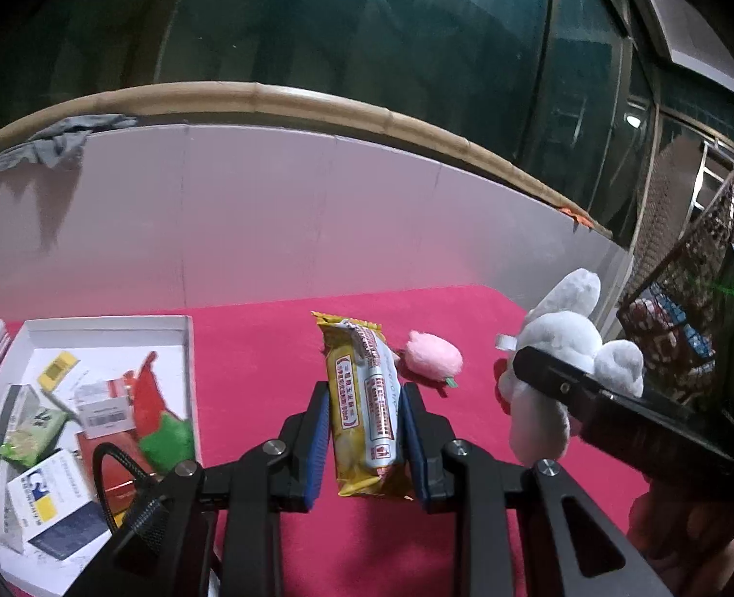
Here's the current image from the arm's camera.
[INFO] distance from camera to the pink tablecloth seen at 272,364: 32 centimeters.
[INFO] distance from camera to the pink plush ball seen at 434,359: 34 centimeters.
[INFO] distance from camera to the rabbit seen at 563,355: 13 centimeters.
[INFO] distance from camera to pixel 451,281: 63 centimeters.
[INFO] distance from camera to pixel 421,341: 36 centimeters.
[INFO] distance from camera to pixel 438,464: 7 centimeters.
